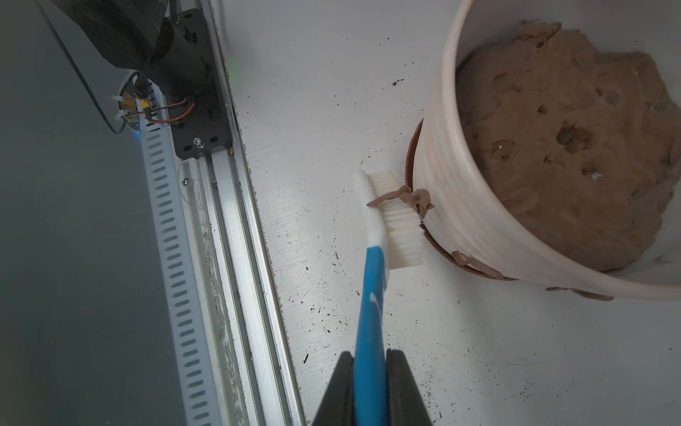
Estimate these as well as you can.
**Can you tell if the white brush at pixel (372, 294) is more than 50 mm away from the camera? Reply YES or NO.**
YES

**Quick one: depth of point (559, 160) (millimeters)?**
152 mm

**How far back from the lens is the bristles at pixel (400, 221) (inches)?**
5.1 in

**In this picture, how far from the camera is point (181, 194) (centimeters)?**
30.4 cm

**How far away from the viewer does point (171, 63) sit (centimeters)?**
25.9 cm

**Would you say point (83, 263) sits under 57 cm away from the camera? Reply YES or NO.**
YES

